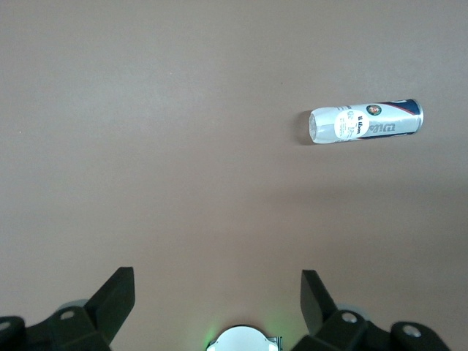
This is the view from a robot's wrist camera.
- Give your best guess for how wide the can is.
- around 2.7 inches
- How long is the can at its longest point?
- around 8.8 inches
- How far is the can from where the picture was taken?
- around 22.2 inches
